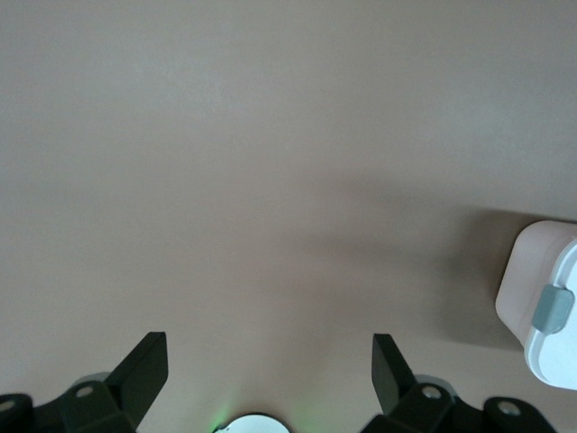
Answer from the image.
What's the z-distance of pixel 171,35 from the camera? 52.6 centimeters
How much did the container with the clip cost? The photo can't tell me that.
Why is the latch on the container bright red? It isn't red; it's grey-blue.
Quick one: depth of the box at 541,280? 49.1 centimeters
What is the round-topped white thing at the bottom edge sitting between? It's between the two black gripper fingers.
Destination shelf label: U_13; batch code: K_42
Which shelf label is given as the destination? The destination shelf label is U_13.
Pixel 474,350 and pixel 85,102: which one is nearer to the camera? pixel 85,102
